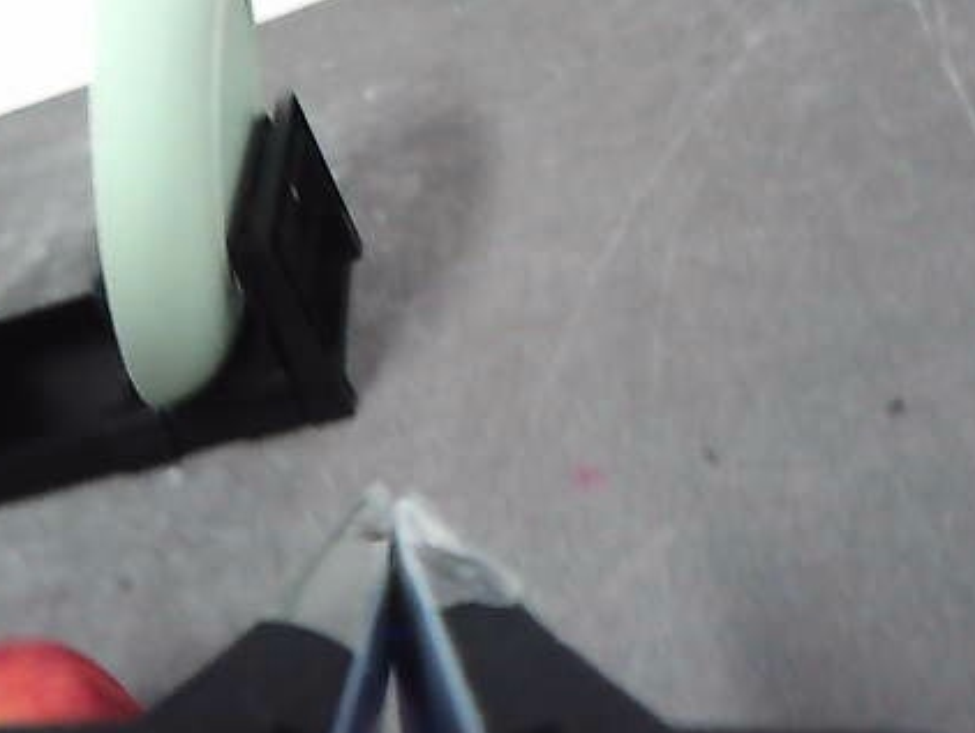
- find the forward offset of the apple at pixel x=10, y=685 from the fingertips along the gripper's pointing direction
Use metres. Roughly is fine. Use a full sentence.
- Moving straight along its axis, the tool tip reaches the level of the apple at pixel x=10, y=685 after 0.09 metres.
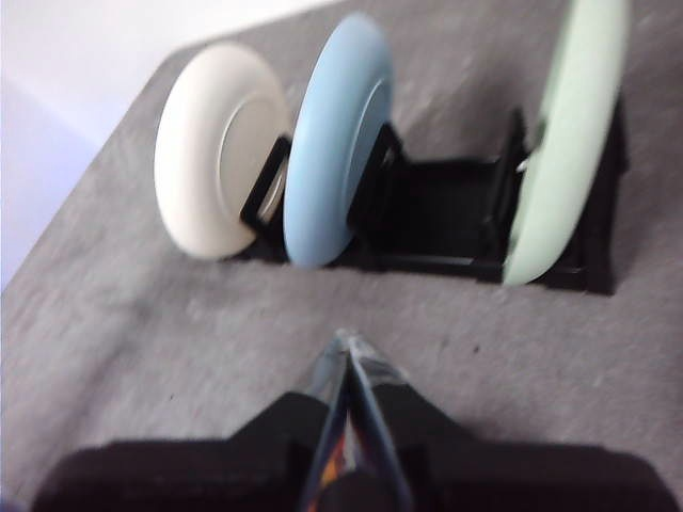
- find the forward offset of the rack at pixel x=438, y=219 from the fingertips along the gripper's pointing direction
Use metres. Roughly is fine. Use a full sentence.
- Moving straight along its axis, the tool tip reaches the level of the rack at pixel x=438, y=219 after 0.29 metres.
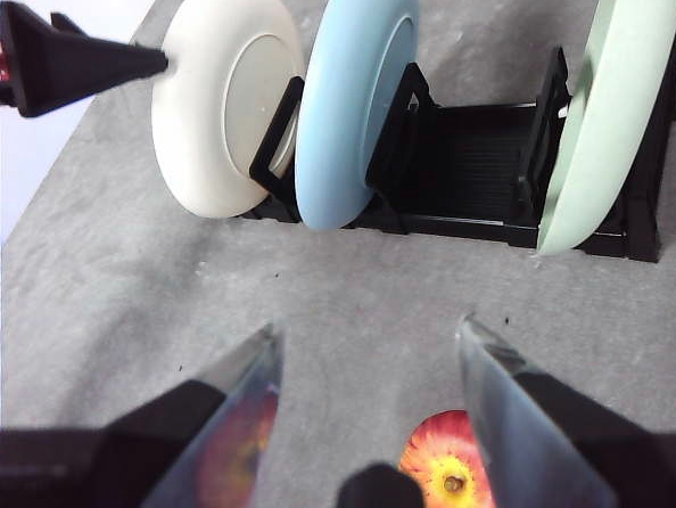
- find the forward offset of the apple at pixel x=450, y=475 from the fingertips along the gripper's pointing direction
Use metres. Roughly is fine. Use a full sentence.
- Moving straight along its axis, the tool tip reaches the level of the apple at pixel x=450, y=475 after 0.08 metres.
